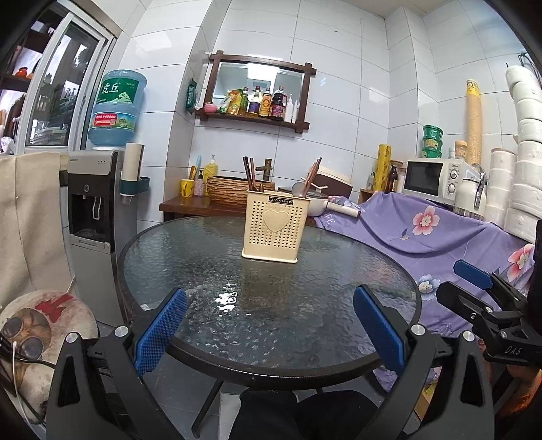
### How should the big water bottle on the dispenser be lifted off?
Upright it quickly, using both hands.

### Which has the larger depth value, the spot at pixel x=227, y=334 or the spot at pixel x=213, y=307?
The spot at pixel x=213, y=307

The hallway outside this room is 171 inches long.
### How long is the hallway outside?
171 inches

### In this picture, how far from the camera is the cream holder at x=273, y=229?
46.8 centimeters

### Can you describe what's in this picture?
A white-tiled kitchen with a dark round table holding a cream basket of utensils, a water dispenser on the left, a microwave on a purple floral cloth on the right, and black gripper arms with blue pads in the foreground.

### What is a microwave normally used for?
Heating food.

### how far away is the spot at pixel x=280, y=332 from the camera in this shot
25.6 centimeters

